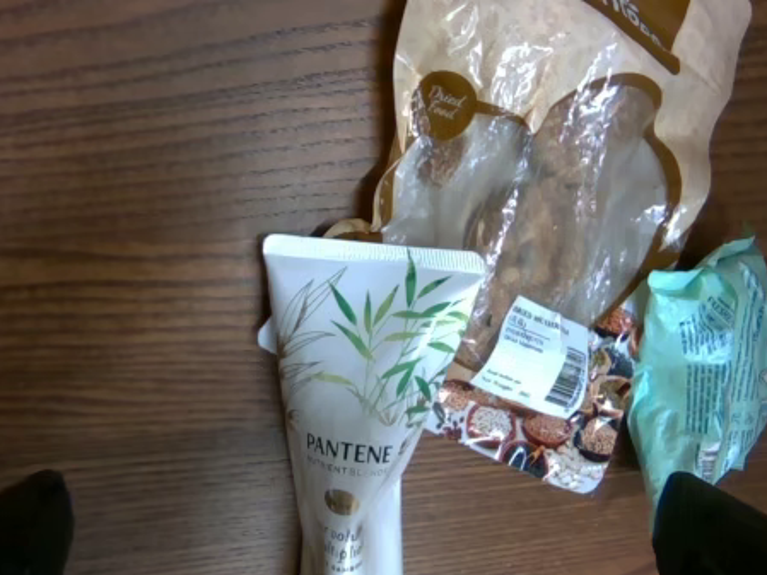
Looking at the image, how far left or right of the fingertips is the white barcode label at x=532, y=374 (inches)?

2.8 right

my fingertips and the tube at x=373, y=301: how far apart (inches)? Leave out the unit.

4.4

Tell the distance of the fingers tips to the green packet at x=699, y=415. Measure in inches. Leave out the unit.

8.2

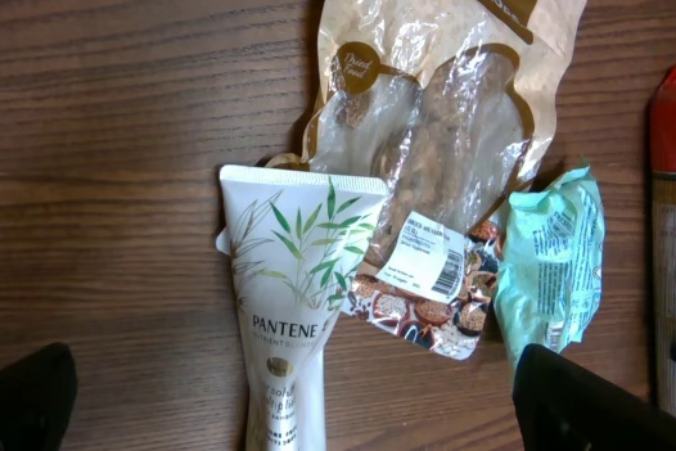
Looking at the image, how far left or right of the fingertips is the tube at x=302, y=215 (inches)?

0.3 right

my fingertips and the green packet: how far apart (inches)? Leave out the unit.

8.2

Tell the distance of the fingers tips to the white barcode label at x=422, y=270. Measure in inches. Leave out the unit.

5.6

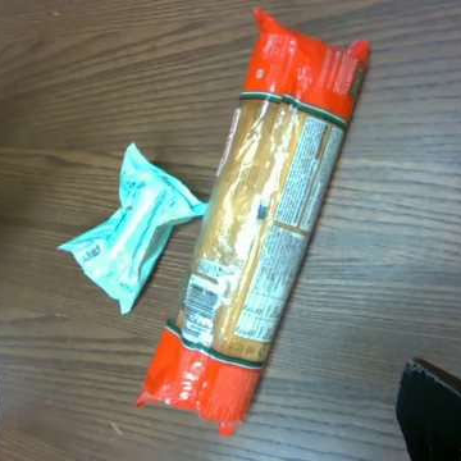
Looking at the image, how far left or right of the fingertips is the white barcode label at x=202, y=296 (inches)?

0.2 right

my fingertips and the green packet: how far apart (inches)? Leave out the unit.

10.2

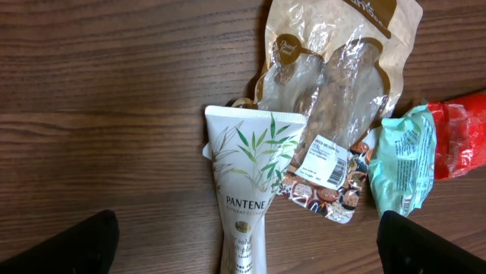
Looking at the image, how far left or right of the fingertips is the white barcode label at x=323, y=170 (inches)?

2.8 right

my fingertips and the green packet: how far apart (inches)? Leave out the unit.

8.3

